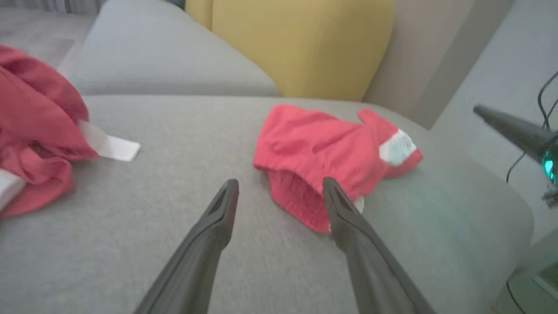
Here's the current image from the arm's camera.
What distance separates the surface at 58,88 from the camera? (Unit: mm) 173
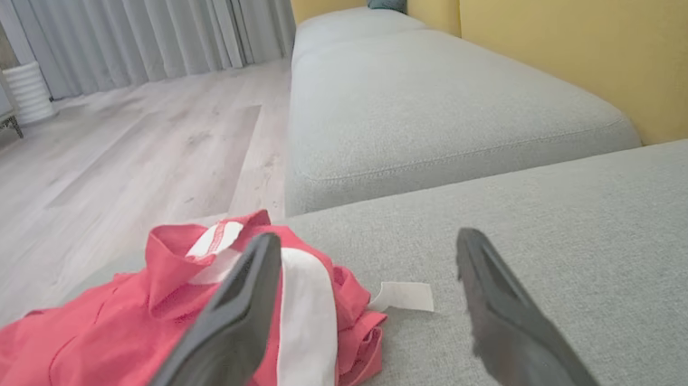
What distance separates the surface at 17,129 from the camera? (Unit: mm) 2740
